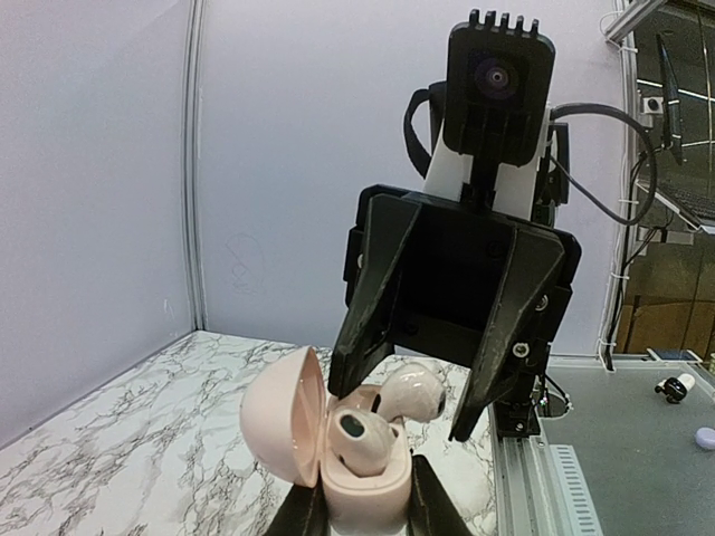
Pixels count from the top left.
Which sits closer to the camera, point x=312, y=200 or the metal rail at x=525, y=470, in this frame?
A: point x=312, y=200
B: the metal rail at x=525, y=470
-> B
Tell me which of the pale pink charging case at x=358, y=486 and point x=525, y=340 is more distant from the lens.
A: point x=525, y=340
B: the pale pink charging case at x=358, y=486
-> A
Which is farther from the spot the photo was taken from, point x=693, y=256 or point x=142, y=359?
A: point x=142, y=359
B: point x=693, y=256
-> B
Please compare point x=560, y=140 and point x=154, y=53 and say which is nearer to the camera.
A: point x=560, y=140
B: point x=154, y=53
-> A
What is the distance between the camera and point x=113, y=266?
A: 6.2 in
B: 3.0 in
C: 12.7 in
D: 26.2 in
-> D
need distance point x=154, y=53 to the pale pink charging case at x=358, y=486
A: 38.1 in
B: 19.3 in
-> A
